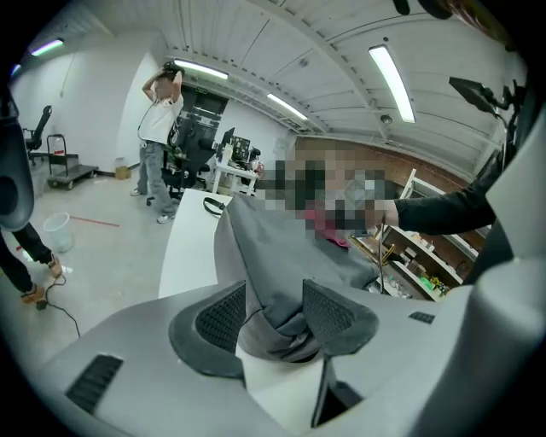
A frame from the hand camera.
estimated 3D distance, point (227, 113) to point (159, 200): 4.39 m
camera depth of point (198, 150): 1.68 m
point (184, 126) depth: 3.38 m
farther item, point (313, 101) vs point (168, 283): point (313, 101)
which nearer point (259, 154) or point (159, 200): point (159, 200)
